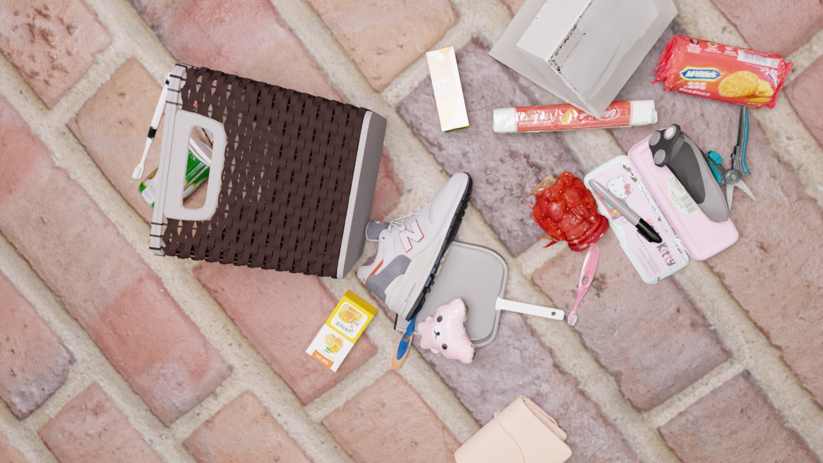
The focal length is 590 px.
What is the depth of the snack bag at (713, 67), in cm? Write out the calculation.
Endpoints: (658, 59), (783, 85)
True size ≈ 17.8 cm
Size in pixels = √((783 − 658)² + (85 − 59)²) = 128 px
Depth = focal length × true size ÷ size in pixels = 590 × 17.8 ÷ 128 = 82.0 cm
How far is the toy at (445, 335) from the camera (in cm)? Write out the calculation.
Endpoints: (461, 298), (461, 362)
True size ≈ 9.9 cm
Size in pixels = 362 − 298 = 64 px
Depth = focal length × true size ÷ size in pixels = 590 × 9.9 ÷ 64 = 91.3 cm
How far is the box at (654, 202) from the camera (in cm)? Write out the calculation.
Endpoints: (633, 145), (704, 260)
True size ≈ 20.1 cm
Size in pixels = √((704 − 633)² + (260 − 145)²) = 135 px
Depth = focal length × true size ÷ size in pixels = 590 × 20.1 ÷ 135 = 87.8 cm
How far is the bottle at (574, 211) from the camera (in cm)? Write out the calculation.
Endpoints: (543, 178), (585, 249)
True size ≈ 12.2 cm
Size in pixels = √((585 − 543)² + (249 − 178)²) = 82 px
Depth = focal length × true size ÷ size in pixels = 590 × 12.2 ÷ 82 = 87.8 cm
